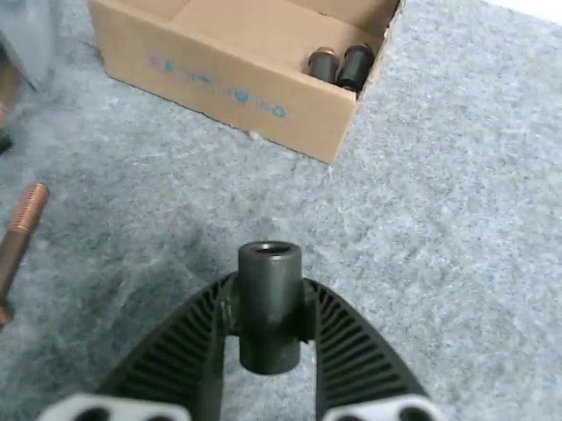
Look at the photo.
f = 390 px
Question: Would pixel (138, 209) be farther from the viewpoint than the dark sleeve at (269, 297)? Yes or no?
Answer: Yes

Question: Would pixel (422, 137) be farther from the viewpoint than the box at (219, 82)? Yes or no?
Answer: Yes

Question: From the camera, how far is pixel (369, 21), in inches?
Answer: 12.1 in

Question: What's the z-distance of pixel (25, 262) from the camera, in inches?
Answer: 7.0 in

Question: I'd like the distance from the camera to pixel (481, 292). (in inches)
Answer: 8.0 in

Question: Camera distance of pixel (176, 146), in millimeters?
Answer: 225 mm

